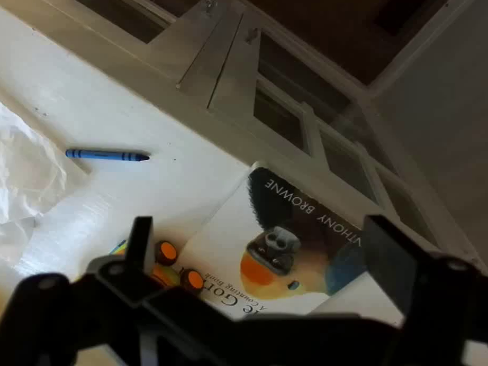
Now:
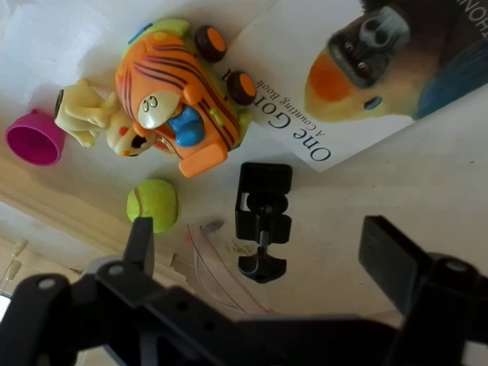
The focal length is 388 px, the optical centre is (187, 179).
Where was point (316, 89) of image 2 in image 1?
[249, 277]
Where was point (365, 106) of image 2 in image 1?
[289, 287]
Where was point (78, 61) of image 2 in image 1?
[76, 265]
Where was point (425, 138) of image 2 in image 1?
[348, 306]
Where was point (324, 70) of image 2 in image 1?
[250, 265]
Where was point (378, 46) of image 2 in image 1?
[281, 249]
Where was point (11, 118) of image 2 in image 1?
hidden
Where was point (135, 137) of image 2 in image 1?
hidden
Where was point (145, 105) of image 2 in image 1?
hidden
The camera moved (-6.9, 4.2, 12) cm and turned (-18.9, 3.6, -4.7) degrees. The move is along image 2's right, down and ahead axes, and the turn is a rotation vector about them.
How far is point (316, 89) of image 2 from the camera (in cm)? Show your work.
Match in image 1: (249, 277)
Lens distortion: small
Without the rotation = (249, 277) rotated by (18.9, -3.6, 4.7) degrees = (220, 150)
Parallax in x = 220 - 316 = -96 px
Pixels from centre = 220 - 187 = 33 px
Depth = (focal length * move right - pixels from centre * move ahead) / parallax = (388 * (-6.9) - 33 * 12) / (-96) = (-2677.2 - 396) / (-96) = -3073.2 / (-96) = 32.0 cm
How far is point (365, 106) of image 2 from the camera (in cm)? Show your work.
Match in image 1: (289, 287)
Lens distortion: small
Without the rotation = (289, 287) rotated by (18.9, -3.6, 4.7) degrees = (256, 162)
Parallax in x = 256 - 365 = -109 px
Pixels from centre = 256 - 187 = 69 px
Depth = (focal length * move right - pixels from centre * move ahead) / parallax = (388 * (-6.9) - 69 * 12) / (-109) = (-2677.2 - 828) / (-109) = -3505.2 / (-109) = 32.2 cm
